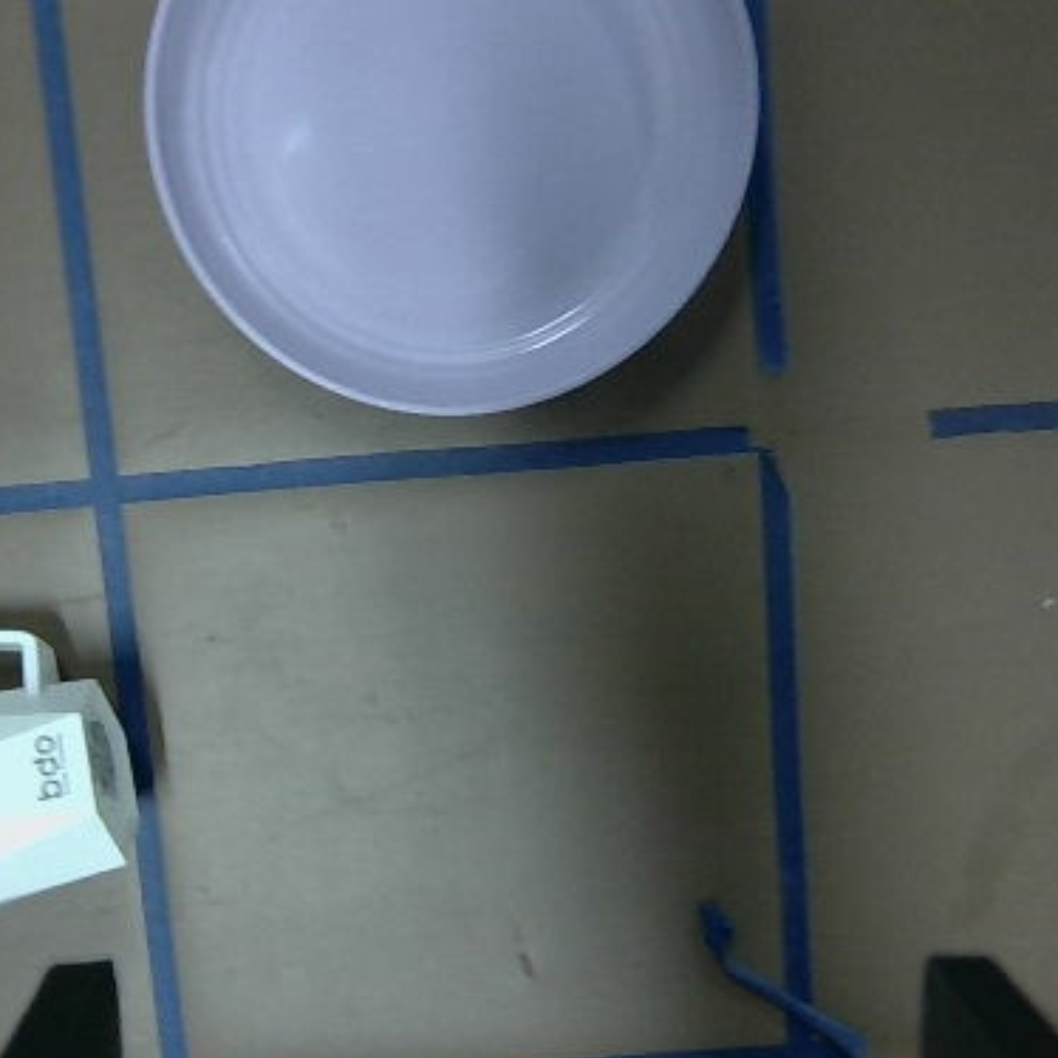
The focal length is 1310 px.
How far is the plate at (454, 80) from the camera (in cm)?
42.9
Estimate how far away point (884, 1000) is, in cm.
50.0
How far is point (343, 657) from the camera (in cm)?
48.0
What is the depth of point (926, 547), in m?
0.47
